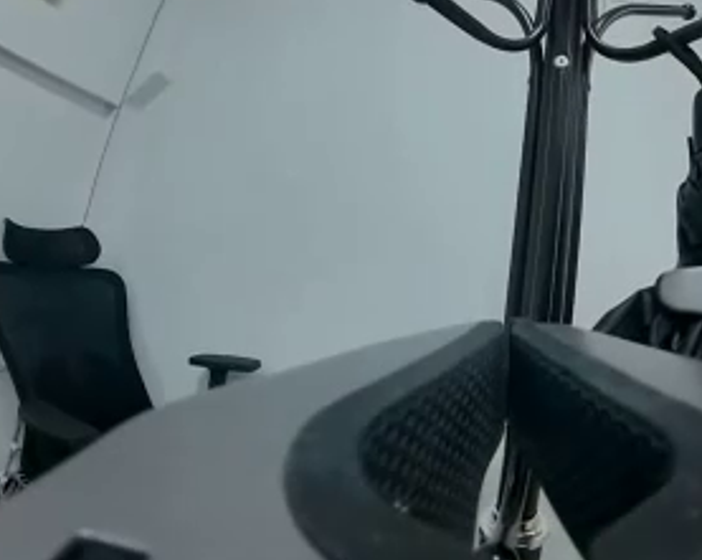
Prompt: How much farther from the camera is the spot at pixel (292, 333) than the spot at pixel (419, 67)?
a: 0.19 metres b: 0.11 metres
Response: a

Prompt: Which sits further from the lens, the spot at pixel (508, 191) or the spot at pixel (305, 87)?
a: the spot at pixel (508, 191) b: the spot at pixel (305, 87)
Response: b

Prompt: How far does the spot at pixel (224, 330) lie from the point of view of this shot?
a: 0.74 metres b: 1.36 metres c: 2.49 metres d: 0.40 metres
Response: b

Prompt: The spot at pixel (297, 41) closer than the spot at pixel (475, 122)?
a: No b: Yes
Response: a

